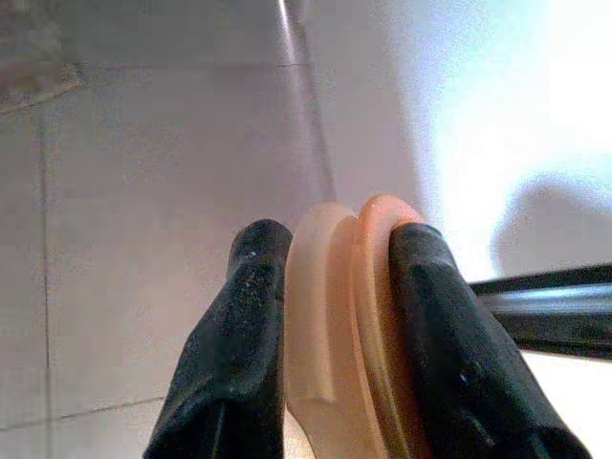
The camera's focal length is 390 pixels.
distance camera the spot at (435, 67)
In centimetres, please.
Roughly 36.5 cm from the viewpoint.

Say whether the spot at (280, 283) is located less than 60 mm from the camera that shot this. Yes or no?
no

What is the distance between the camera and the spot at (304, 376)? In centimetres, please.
Roughly 7.0 cm from the viewpoint.

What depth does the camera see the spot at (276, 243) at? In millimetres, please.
I'd estimate 87 mm.

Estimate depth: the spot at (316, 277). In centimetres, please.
Looks like 8.2 cm.

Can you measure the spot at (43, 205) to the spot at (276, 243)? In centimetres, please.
Approximately 70.9 cm.

